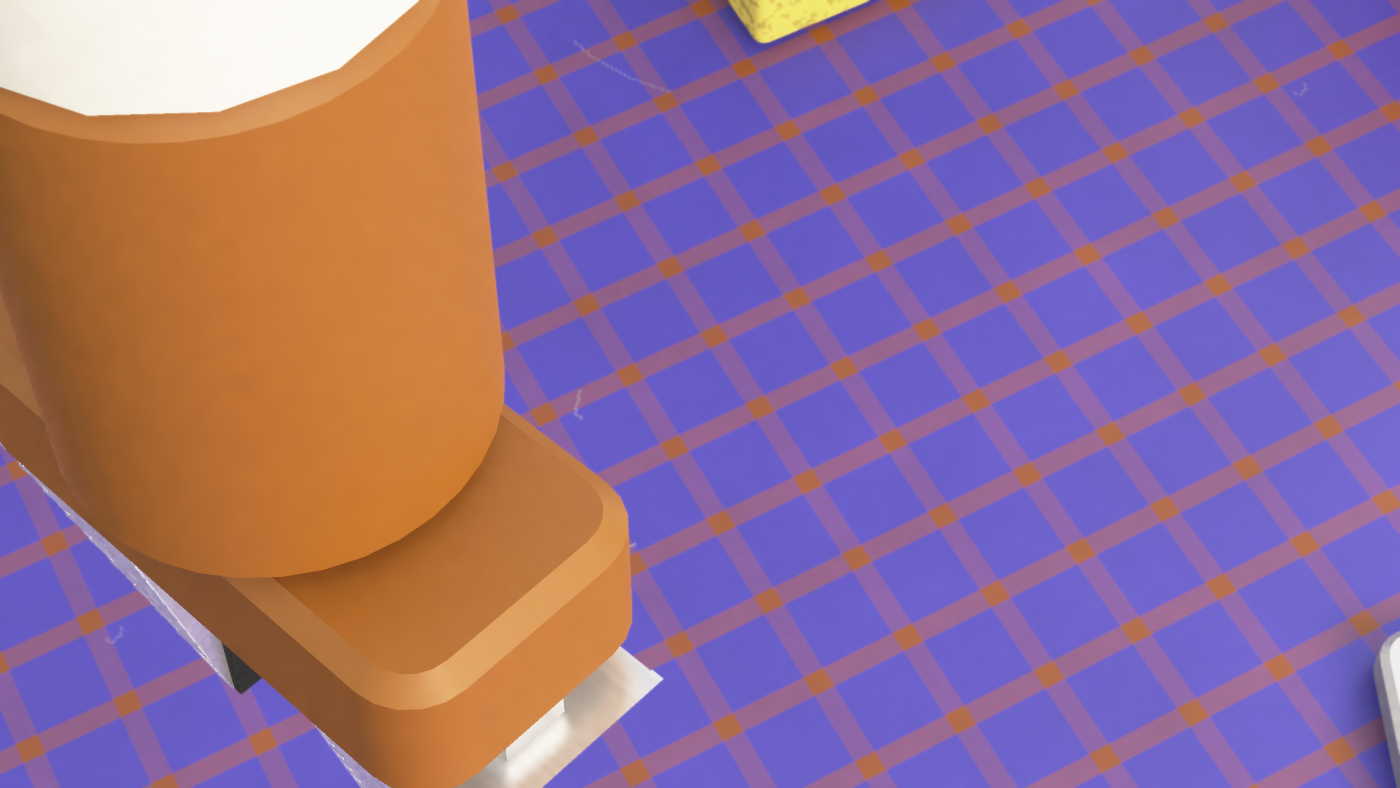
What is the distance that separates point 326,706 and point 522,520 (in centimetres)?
3.3

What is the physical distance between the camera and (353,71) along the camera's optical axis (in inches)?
9.88

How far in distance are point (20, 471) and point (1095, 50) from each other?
331 mm

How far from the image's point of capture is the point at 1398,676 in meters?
0.636

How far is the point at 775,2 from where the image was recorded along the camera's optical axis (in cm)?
74.4

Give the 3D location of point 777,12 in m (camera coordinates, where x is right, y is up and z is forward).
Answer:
(0.023, 0.112, 0.748)

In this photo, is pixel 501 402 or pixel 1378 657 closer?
pixel 501 402

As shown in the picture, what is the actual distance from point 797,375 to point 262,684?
166mm

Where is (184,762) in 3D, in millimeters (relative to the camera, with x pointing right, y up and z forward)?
(-130, -93, 642)

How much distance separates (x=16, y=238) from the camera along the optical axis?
26.6 centimetres

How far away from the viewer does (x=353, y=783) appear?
63.8cm

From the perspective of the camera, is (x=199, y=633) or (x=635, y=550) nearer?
(x=199, y=633)

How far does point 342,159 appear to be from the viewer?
0.841ft

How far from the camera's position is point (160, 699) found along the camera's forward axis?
65.1 centimetres

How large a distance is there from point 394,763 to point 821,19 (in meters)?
0.484

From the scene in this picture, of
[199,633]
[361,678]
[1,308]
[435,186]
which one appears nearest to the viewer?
[435,186]

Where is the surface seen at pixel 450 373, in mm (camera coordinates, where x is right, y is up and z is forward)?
(-29, 2, 295)

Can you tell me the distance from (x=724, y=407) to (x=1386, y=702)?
0.189 m

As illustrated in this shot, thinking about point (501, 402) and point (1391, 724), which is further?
point (1391, 724)

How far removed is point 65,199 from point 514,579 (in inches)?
3.08

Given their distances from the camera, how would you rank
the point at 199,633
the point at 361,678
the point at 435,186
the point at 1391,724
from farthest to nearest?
the point at 1391,724 → the point at 199,633 → the point at 361,678 → the point at 435,186

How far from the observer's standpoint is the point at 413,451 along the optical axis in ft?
0.976

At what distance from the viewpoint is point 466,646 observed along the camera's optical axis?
30.1 cm
